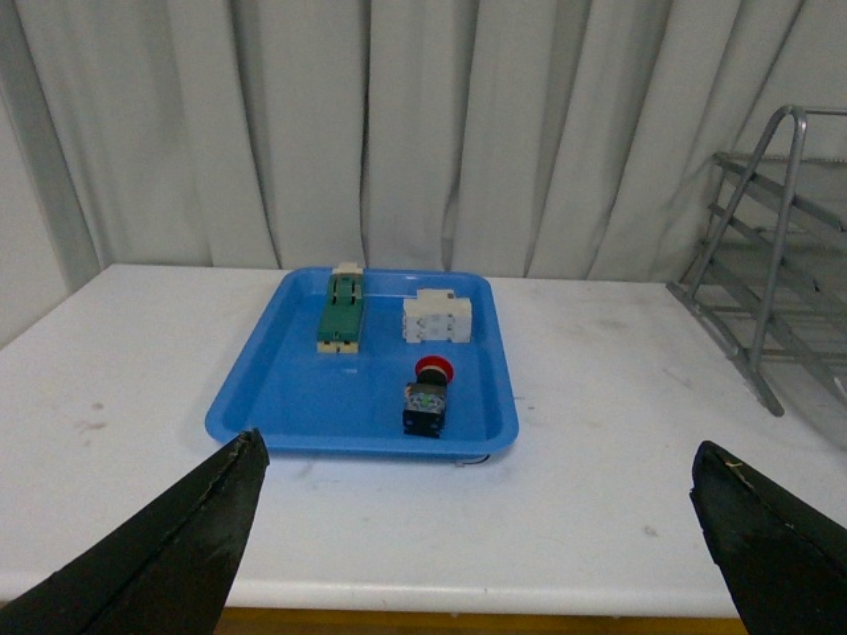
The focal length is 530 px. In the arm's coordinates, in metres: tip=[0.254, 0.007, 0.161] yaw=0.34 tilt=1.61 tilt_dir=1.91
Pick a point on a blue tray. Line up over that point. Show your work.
Blue tray: pixel (331, 397)
Going straight down, the gripper lands: below the image
Offset right in the image ≈ -0.088 m
Offset up in the image ≈ 0.345 m
Image right, in the arm's axes = (cos(yaw), sin(yaw)) = (cos(0.34), sin(0.34)) = (0.943, 0.333)
Image up, in the arm's axes = (-sin(yaw), cos(yaw)) = (-0.333, 0.943)
Move = offset right × image right + offset up × image up = -0.088 × (0.943, 0.333) + 0.345 × (-0.333, 0.943) = (-0.198, 0.296) m
Goal = tip + move = (0.254, 0.007) + (-0.198, 0.296) = (0.056, 0.303) m
Length of the move = √((-0.198)² + 0.296²) = 0.356 m
Lined up already (within 0.02 m)? 0.356 ≥ 0.02, so no
